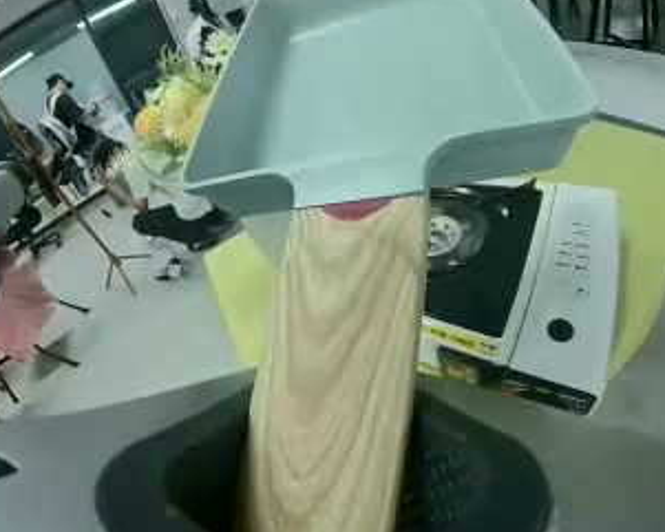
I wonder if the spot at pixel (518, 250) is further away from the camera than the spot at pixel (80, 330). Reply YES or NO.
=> NO
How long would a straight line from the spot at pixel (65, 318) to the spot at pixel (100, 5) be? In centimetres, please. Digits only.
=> 371
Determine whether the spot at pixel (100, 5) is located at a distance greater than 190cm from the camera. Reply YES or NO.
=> YES
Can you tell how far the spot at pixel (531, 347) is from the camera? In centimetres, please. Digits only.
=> 25
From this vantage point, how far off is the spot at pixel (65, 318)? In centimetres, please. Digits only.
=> 207
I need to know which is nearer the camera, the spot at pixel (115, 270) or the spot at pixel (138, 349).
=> spot at pixel (138, 349)
